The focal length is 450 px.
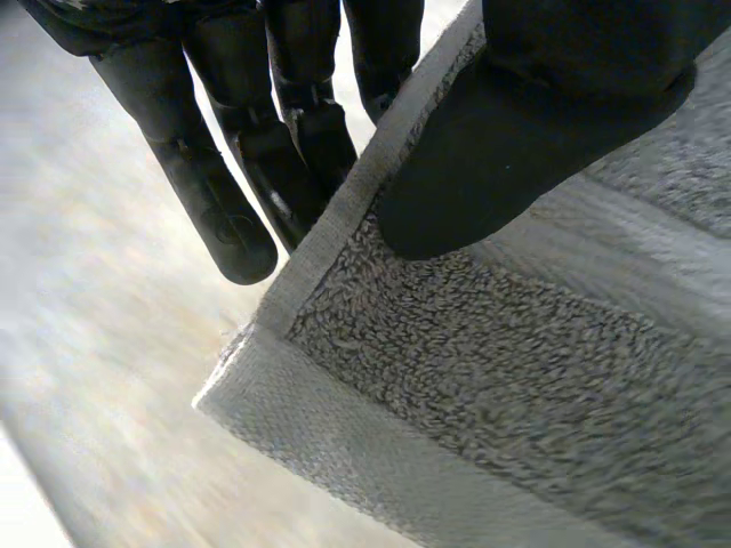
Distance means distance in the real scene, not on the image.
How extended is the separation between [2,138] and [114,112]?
5.89 inches

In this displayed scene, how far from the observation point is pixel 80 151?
0.615 meters

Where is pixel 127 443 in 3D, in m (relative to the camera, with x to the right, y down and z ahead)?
(-0.265, 0.184, 0.493)

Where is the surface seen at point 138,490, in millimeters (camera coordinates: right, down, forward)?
(-245, 229, 477)

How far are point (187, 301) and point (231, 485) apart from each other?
0.219 m

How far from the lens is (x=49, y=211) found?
0.585m

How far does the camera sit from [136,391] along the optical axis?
1.679ft

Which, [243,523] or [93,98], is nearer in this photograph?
[243,523]

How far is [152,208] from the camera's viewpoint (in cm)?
59.1

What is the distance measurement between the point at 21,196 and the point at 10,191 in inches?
0.71

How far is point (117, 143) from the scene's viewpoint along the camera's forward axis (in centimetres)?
62.2

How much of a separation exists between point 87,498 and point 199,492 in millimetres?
119

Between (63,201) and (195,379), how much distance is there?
12.15 inches

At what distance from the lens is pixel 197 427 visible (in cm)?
49.9

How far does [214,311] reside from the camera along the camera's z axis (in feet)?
1.793

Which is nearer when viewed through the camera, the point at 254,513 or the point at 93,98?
the point at 254,513

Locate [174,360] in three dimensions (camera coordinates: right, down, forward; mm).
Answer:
(-225, 97, 523)

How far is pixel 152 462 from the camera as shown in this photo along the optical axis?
48.7 cm

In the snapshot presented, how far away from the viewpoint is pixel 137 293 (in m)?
0.550

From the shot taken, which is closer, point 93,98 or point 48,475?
point 48,475

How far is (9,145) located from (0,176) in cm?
4.8
